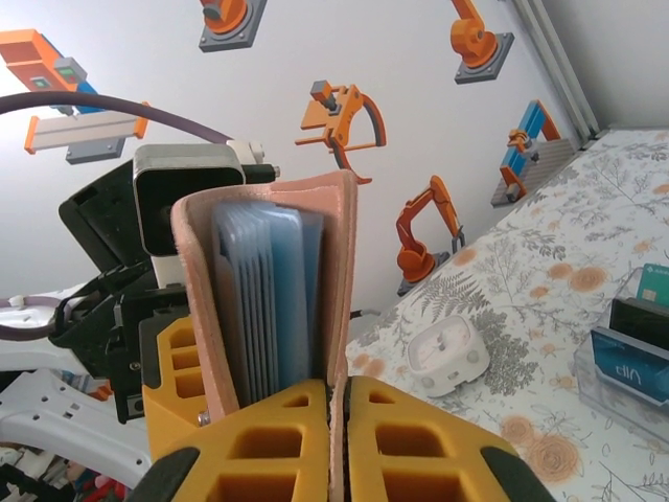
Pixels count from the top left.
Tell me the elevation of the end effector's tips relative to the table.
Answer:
30.8 centimetres.
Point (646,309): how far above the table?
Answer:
6.2 centimetres.
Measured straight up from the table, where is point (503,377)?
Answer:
0.0 centimetres.
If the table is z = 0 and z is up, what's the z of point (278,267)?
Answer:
34.0 centimetres.
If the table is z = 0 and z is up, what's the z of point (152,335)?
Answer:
33.0 centimetres.
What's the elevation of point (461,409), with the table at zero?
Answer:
0.0 centimetres.
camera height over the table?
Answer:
36.4 centimetres.
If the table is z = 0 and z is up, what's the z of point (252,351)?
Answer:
33.0 centimetres.
